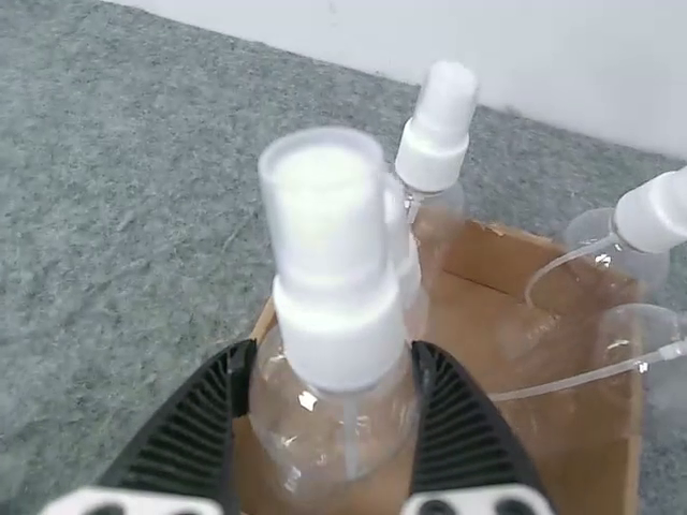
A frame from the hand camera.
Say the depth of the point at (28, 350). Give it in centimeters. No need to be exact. approximately 25 cm
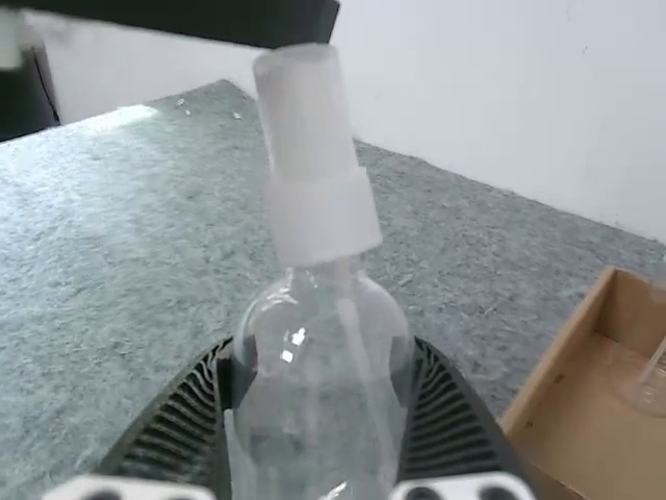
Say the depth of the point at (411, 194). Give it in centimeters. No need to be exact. approximately 45 cm
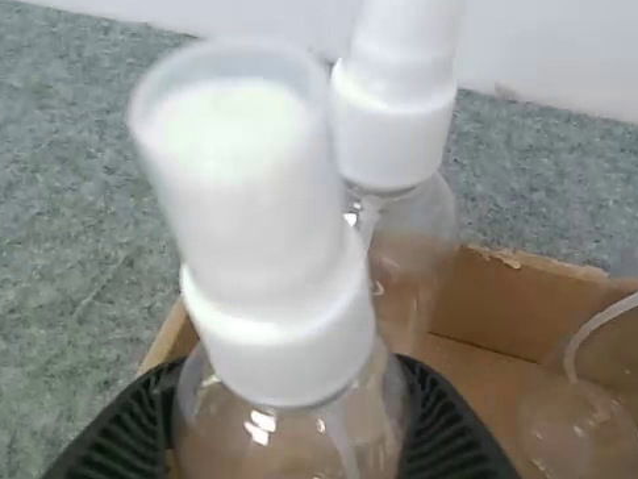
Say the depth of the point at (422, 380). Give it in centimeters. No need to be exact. approximately 11 cm
